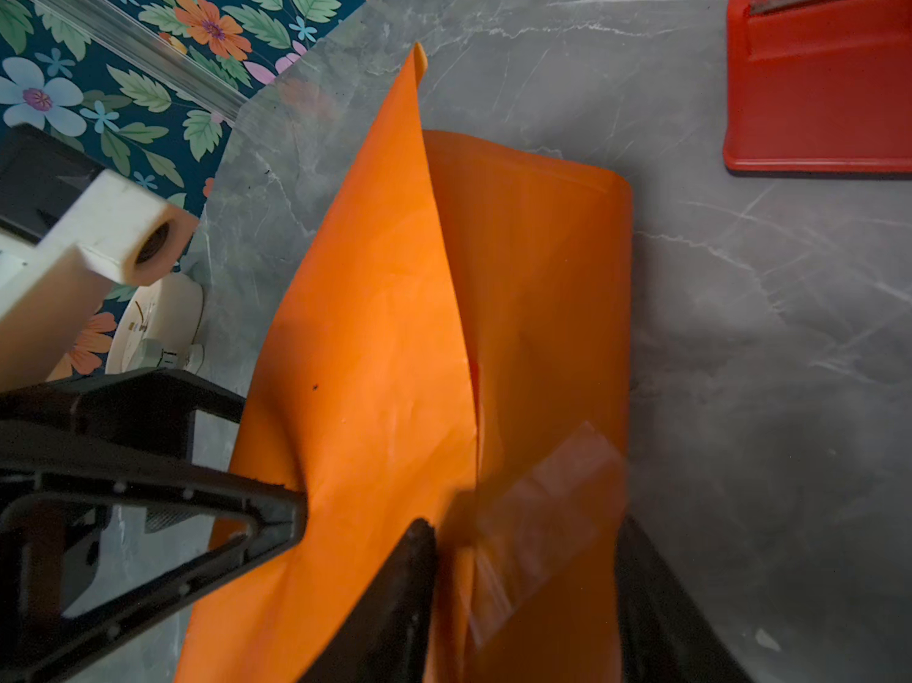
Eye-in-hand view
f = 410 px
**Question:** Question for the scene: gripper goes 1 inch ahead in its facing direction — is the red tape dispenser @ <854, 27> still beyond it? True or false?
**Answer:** True.

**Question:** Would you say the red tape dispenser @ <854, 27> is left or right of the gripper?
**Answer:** Right.

